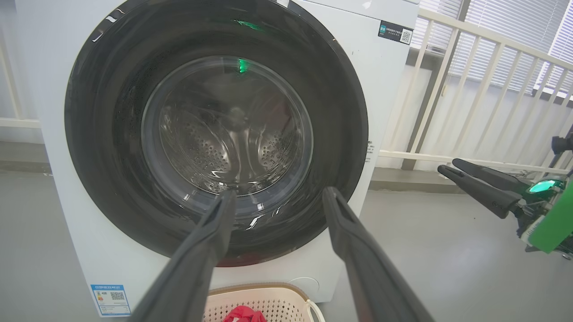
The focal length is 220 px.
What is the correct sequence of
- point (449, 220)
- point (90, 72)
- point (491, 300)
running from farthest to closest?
point (449, 220) → point (491, 300) → point (90, 72)

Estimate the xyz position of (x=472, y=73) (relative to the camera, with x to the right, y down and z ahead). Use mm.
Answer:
(1325, -732, 1523)

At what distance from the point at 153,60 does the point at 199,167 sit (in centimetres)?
20.9

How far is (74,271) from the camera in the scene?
2.063 ft

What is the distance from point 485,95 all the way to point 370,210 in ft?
4.447

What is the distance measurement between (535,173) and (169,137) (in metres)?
2.969

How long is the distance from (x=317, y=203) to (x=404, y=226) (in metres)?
0.899

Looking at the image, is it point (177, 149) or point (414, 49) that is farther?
point (414, 49)

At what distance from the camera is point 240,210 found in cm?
47.0

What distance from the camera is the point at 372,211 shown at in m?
1.231

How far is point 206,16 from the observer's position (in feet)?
0.912

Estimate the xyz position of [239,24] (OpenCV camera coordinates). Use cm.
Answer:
(-6.7, -20.4, 29.2)

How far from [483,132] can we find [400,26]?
1.921 meters

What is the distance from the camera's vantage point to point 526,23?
1.441m

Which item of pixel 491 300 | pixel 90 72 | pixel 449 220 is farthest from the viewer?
pixel 449 220

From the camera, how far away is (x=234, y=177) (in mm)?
471

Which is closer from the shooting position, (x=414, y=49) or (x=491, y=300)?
(x=491, y=300)

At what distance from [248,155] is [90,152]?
0.255m

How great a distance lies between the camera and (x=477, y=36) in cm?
136.7

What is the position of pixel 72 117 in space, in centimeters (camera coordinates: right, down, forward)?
(-31.1, -8.1, 29.9)

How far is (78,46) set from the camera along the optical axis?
29.4 cm

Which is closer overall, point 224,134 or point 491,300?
point 224,134

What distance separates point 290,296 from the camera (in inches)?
20.82
